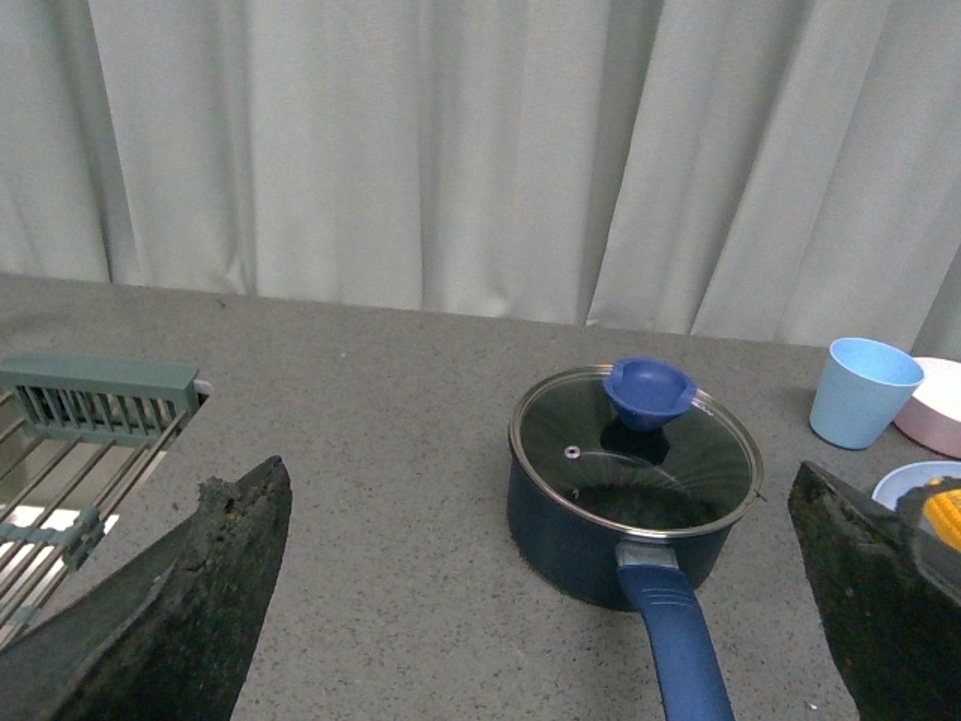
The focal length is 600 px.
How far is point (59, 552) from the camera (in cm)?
44.7
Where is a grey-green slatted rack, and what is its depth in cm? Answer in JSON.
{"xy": [92, 419], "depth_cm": 61.2}
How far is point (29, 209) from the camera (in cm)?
68.9
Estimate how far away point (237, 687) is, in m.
0.08
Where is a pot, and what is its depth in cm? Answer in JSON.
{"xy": [632, 536], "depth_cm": 34.0}
